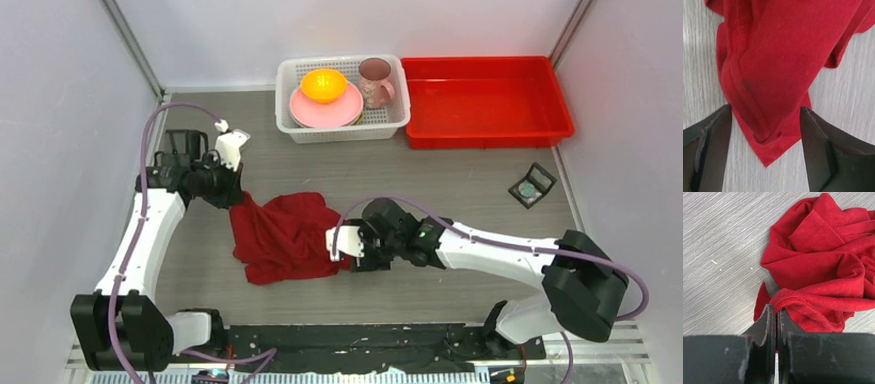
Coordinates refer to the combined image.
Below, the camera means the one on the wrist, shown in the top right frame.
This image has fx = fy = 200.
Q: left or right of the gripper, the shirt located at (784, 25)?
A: right
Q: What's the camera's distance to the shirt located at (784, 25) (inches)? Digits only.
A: 5.0
